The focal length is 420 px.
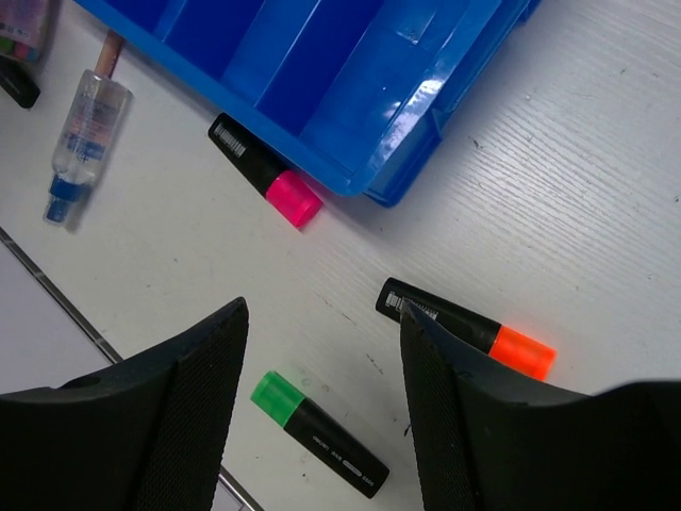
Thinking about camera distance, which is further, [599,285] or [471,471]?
[599,285]

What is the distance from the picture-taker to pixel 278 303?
30.0 cm

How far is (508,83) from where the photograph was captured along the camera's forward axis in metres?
0.247

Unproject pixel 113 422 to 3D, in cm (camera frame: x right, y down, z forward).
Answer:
(-3.4, 2.4, 6.1)

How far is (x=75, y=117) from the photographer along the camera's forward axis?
0.333m

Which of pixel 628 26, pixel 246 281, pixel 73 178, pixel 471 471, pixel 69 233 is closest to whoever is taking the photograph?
pixel 471 471

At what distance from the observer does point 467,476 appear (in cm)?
7.2

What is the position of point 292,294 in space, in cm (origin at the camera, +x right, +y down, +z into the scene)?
(-3.5, 2.3, 29.7)

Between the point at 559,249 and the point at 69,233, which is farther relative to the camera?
the point at 69,233

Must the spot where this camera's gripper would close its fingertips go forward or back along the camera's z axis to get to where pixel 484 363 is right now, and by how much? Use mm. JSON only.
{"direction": "back", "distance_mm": 59}

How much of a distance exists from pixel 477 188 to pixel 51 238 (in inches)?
14.74

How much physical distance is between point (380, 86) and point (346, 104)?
0.083ft

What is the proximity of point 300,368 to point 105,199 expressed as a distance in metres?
0.227

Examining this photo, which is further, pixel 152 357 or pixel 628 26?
pixel 628 26

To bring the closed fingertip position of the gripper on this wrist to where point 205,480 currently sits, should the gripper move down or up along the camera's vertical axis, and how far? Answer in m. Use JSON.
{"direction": "down", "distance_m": 0.038}

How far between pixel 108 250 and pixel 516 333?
329mm

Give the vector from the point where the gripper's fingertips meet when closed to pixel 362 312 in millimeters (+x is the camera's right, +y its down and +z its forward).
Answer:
(21, 17, 129)

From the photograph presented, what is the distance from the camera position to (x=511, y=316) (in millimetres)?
247

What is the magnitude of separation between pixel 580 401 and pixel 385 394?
243 millimetres

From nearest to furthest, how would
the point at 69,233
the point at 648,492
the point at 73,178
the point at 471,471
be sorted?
the point at 648,492 < the point at 471,471 < the point at 73,178 < the point at 69,233

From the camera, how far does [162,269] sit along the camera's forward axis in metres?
0.337

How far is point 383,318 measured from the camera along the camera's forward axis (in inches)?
10.77

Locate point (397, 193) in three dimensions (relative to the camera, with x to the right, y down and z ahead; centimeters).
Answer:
(3.5, -4.3, 26.0)

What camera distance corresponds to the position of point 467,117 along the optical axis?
25.6cm

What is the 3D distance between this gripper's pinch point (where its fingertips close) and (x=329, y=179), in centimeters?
7.4

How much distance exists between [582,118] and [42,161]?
0.445 m

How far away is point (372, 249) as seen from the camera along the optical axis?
10.88 inches
